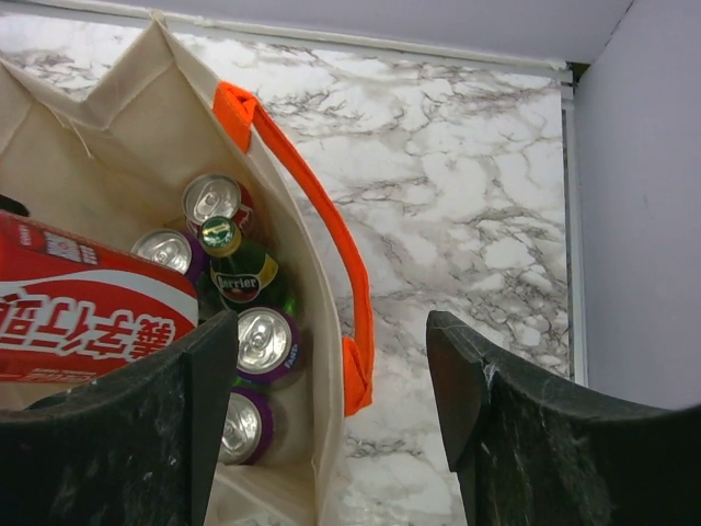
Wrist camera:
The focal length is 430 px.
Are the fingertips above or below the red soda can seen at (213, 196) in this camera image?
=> The fingertips appear below the red soda can seen at (213, 196) in the camera image.
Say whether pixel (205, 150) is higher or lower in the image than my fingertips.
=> Pixel (205, 150) is higher in the image.
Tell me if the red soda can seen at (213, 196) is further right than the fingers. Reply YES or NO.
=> NO
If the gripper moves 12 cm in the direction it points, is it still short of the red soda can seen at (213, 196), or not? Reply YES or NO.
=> YES
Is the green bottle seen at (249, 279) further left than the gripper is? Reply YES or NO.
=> YES
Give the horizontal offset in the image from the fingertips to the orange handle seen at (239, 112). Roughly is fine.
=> Just about 2 in to the left.
